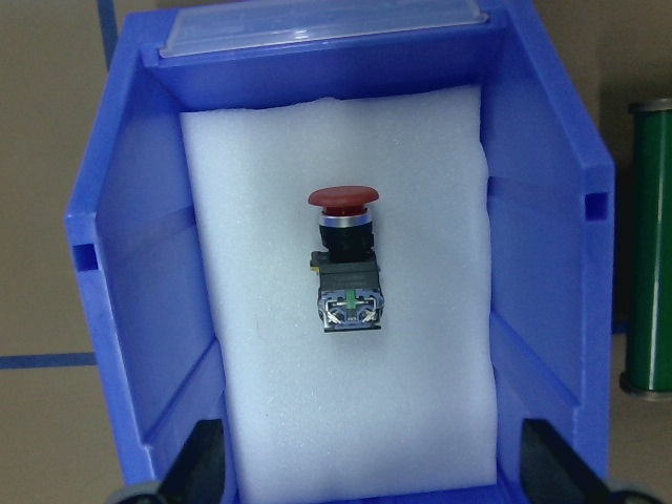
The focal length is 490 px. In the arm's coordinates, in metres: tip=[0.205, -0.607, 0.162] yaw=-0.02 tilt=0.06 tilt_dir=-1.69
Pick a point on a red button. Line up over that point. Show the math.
Red button: pixel (343, 200)
Where the gripper would land: (363, 323)
Offset right in the picture ≈ -0.009 m
Offset up in the picture ≈ 0.069 m
Picture right, in the arm's axes = (cos(yaw), sin(yaw)) = (cos(-0.02), sin(-0.02)) = (1.000, -0.020)
Picture up, in the arm's axes = (-sin(yaw), cos(yaw)) = (0.020, 1.000)
Move = offset right × picture right + offset up × picture up = -0.009 × (1.000, -0.020) + 0.069 × (0.020, 1.000) = (-0.008, 0.069) m
Target = tip + move = (0.205, -0.607) + (-0.008, 0.069) = (0.197, -0.538) m
Distance to move = √((-0.008)² + 0.069²) = 0.069 m
Already lined up (within 0.02 m)? 0.069 ≥ 0.02, so no
